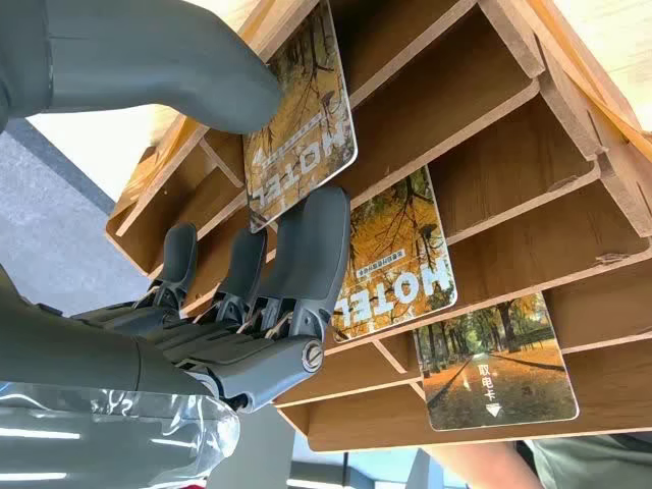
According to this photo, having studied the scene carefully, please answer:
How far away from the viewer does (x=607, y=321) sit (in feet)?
0.426

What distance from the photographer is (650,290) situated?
4.94 inches

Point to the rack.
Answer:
[517,122]

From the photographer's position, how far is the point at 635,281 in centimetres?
12.9

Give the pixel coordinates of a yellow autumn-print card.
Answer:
(303, 113)

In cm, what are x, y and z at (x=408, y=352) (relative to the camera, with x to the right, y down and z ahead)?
(3.0, 4.0, 17.1)

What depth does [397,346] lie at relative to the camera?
17.0 centimetres

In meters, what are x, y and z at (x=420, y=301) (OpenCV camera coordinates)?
(0.024, 0.015, 0.120)

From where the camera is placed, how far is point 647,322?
0.403ft

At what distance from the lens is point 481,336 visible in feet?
0.481

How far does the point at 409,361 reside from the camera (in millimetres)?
170

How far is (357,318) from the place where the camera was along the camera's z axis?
0.137 metres
